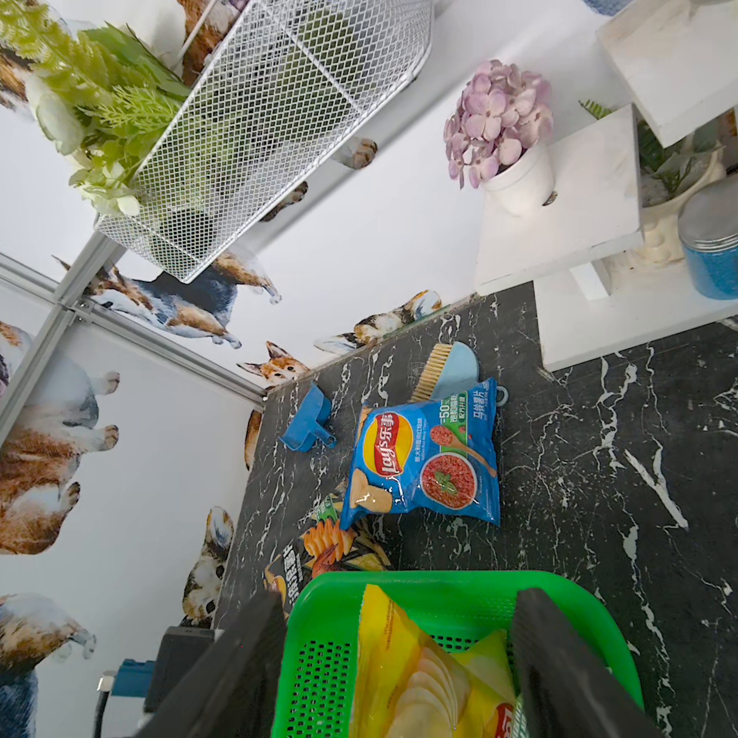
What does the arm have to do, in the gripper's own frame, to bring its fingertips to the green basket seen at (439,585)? 3.5 centimetres right, 25.3 centimetres down, 20.3 centimetres forward
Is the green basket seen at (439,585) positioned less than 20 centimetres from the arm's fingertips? no
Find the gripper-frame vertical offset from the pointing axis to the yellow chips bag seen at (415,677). 21.0 centimetres down
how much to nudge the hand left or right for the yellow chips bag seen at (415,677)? 1.0 centimetres right
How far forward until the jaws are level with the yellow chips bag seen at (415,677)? approx. 10.3 centimetres
